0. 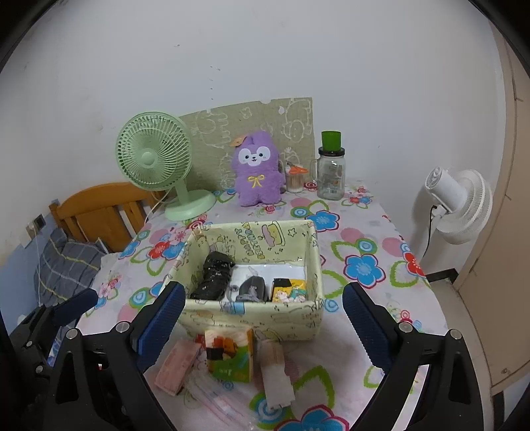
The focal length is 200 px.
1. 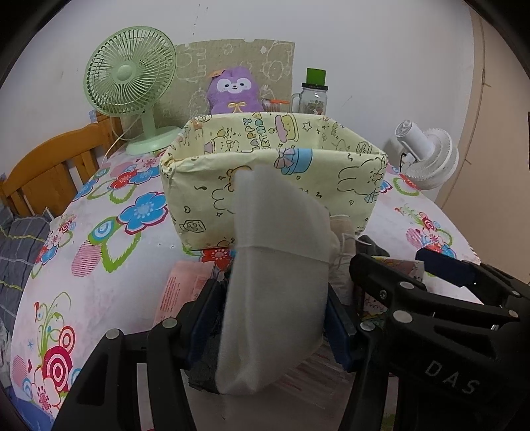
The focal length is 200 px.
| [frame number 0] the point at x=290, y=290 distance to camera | 28cm |
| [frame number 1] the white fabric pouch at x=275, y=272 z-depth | 8cm |
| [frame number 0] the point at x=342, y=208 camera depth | 51cm |
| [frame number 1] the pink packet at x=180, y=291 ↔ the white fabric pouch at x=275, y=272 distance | 11cm |
